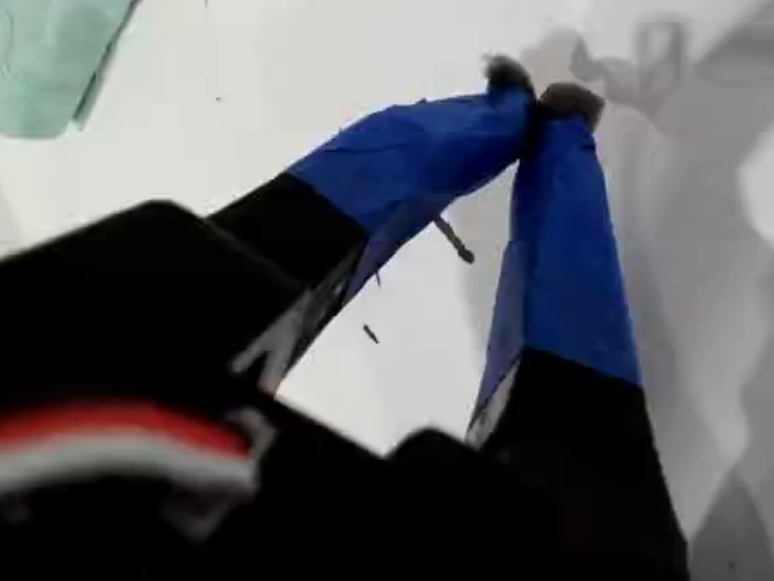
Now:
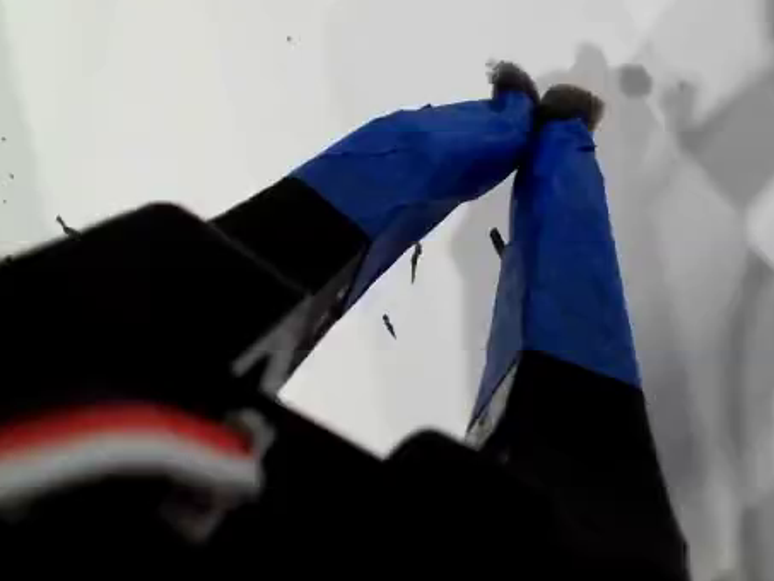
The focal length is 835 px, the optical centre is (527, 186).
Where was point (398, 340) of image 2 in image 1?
[378, 339]
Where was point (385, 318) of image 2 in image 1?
[361, 322]
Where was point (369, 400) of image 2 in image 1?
[370, 407]
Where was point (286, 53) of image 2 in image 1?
[216, 108]
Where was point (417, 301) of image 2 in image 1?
[382, 295]
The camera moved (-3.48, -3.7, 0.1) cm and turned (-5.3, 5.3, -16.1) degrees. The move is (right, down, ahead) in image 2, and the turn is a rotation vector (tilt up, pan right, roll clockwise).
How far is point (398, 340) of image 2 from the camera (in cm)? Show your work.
In image 1: (378, 339)
Lens distortion: small
Corrected for the turn = (378, 339) rotated by (5.3, -5.3, 16.1) degrees = (273, 205)
Parallax in y = 205 - 340 = -135 px
Pixels from centre = 205 - 186 = 19 px
Depth = (focal length * move down - pixels from centre * move ahead) / parallax = (835 * (-3.7) - 19 * 0.1) / (-135) = (-3089.5 - 1.9) / (-135) = -3091.4 / (-135) = 22.9 cm
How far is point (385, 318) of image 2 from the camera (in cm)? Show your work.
In image 1: (361, 322)
Lens distortion: small
Corrected for the turn = (361, 322) rotated by (5.3, -5.3, 16.1) degrees = (260, 184)
Parallax in y = 184 - 318 = -134 px
Pixels from centre = 184 - 186 = -2 px
Depth = (focal length * move down - pixels from centre * move ahead) / parallax = (835 * (-3.7) - (-2) * 0.1) / (-134) = (-3089.5 - (-0.2)) / (-134) = -3089.3 / (-134) = 23.1 cm
